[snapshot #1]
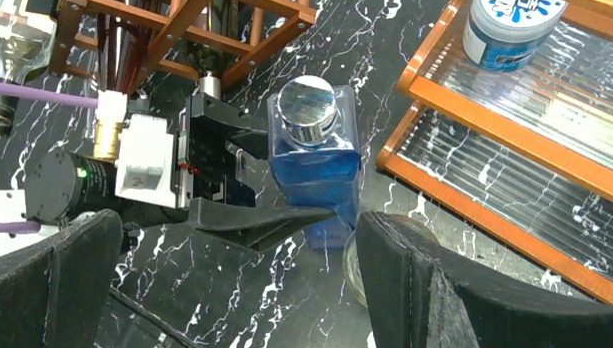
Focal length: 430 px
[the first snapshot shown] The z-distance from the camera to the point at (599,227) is 48.9 centimetres.
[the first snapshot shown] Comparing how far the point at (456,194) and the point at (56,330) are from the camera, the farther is the point at (456,194).
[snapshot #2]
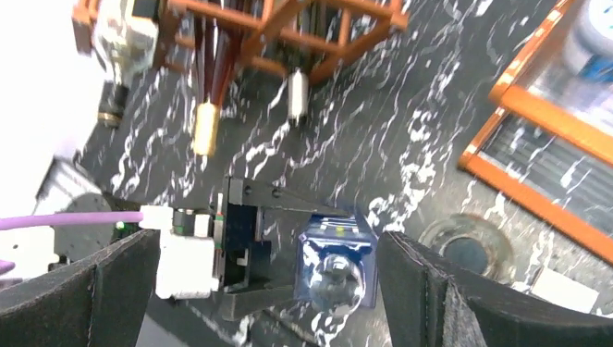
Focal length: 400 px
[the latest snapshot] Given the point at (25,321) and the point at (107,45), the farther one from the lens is the point at (107,45).
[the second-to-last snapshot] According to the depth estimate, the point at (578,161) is 36.5 centimetres from the camera.
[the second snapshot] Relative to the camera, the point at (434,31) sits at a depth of 57.8 centimetres.
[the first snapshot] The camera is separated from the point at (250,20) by 63.8 centimetres.
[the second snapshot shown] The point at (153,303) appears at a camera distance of 65.0 centimetres.
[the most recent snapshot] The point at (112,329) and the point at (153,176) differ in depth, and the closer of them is the point at (112,329).
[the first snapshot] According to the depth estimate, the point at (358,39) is 60.5 centimetres from the camera.
